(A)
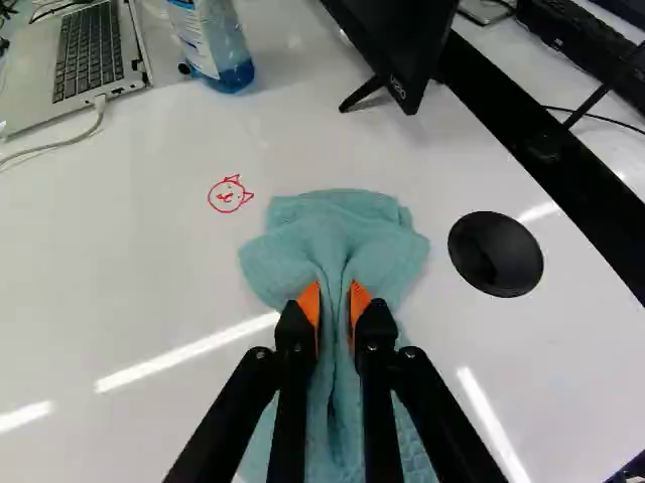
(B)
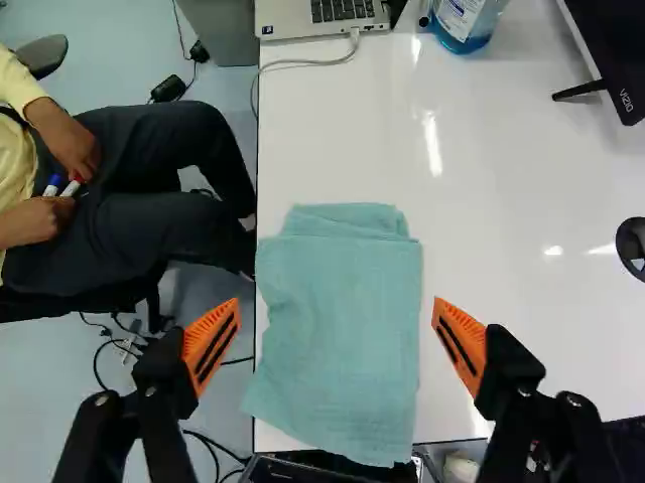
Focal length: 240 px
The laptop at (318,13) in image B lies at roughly 394 mm from the camera.
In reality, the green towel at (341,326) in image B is 168 mm wide.
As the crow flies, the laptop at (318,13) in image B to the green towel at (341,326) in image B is 497 mm.
